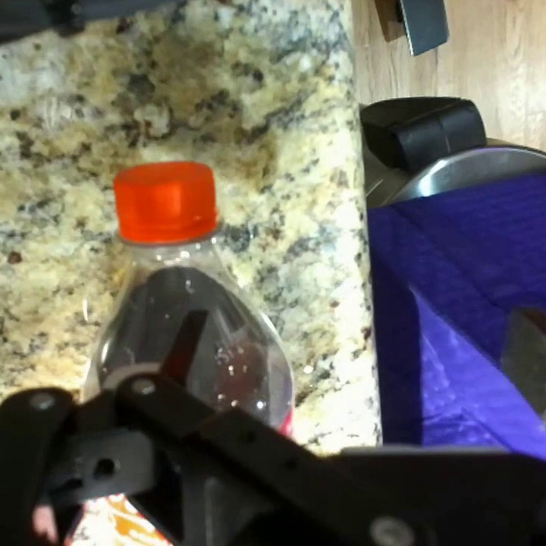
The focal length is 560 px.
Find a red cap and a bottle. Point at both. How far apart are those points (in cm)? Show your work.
Red cap: at (164, 190), depth ~ 15.3 cm
Bottle: at (181, 283), depth ~ 16.4 cm
Offset across the image ~ 2.6 cm
Depth offset = 16.4 - 15.3 = 1.1 cm
Straight-line distance = sqrt(offset across the image**2 + depth offset**2) = sqrt(2.6**2 + 1.1**2) = 2.8 cm
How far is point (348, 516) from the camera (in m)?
0.071
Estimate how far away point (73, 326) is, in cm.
21.0
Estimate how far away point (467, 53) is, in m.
1.123
